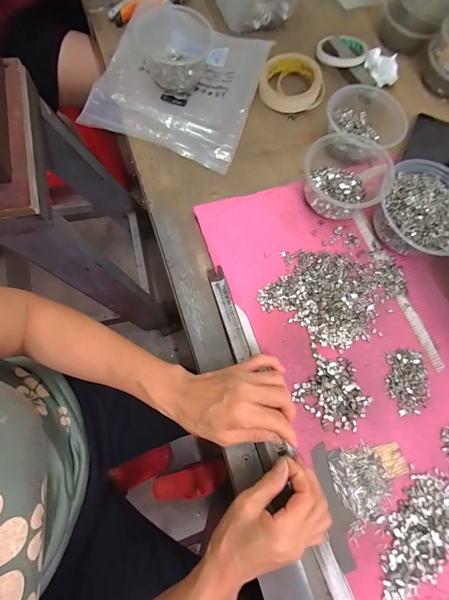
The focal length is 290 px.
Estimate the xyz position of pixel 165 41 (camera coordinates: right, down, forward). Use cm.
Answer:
(-9.4, -41.2, 47.0)

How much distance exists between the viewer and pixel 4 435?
23.6 cm

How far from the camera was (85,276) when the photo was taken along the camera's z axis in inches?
26.24

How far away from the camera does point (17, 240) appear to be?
0.51 m

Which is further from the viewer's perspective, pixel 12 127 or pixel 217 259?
pixel 12 127

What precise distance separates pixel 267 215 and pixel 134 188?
0.97 metres

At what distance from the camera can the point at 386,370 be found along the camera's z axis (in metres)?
0.37

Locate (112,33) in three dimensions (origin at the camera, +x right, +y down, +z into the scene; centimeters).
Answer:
(-19.3, -45.6, 50.4)

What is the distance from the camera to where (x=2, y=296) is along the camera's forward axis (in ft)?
1.00

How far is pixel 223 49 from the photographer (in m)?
0.49

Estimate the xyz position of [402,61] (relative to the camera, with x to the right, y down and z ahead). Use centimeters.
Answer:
(32.9, -43.9, 54.3)

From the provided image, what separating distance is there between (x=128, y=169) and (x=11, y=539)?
117.4 centimetres

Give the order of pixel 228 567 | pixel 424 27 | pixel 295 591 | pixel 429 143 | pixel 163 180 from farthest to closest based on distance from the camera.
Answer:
pixel 429 143 → pixel 424 27 → pixel 163 180 → pixel 295 591 → pixel 228 567

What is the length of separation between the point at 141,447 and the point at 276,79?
0.70 metres

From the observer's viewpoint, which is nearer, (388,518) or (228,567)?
(228,567)

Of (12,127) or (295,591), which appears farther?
(12,127)

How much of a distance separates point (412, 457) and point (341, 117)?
0.48 m

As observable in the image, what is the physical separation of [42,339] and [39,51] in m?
0.81

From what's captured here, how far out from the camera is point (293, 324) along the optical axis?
0.38 metres

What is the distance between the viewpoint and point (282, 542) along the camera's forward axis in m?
0.26

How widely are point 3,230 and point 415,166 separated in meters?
0.63

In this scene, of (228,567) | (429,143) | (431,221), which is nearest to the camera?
(228,567)

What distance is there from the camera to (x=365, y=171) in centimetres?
45.5
